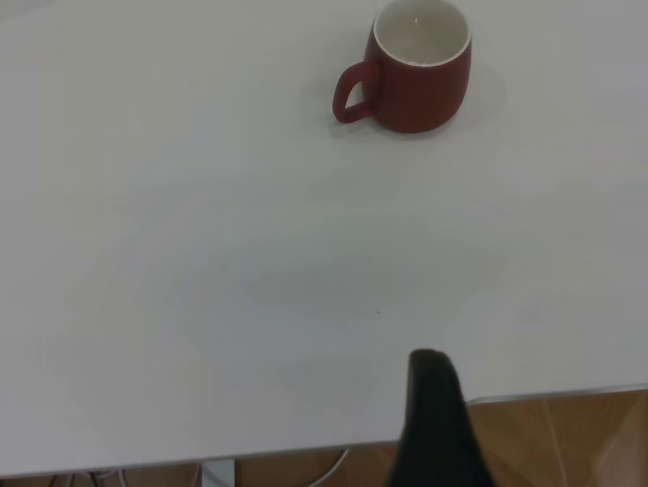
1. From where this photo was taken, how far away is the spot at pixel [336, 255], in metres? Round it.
Depth: 0.50 metres.
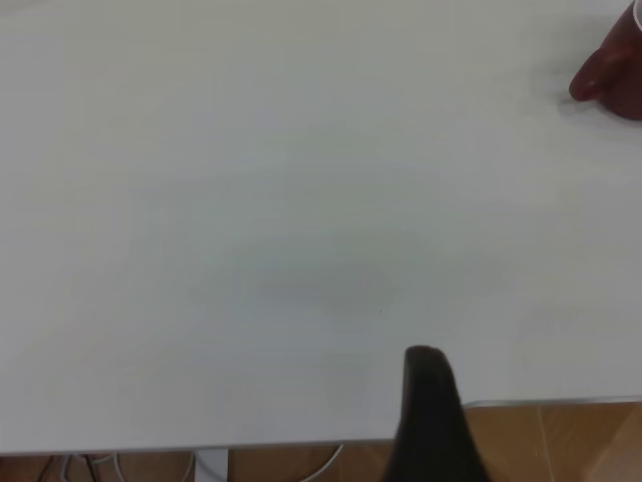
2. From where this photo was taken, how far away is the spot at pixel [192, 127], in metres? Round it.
Depth: 0.56 metres.
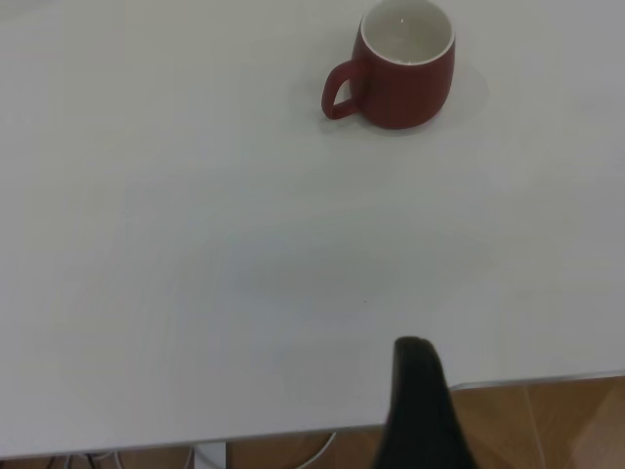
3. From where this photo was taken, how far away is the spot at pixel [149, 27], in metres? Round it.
Depth: 0.61 metres.
